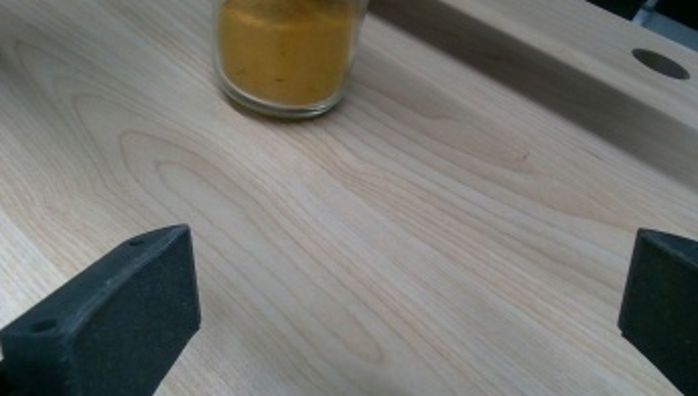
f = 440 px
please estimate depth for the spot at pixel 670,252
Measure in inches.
3.0 inches
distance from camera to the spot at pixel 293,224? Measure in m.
0.215 meters
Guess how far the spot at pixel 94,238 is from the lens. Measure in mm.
190 millimeters
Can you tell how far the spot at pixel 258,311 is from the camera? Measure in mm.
179 millimeters
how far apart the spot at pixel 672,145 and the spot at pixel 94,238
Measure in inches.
15.7 inches
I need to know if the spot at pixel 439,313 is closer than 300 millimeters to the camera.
Yes
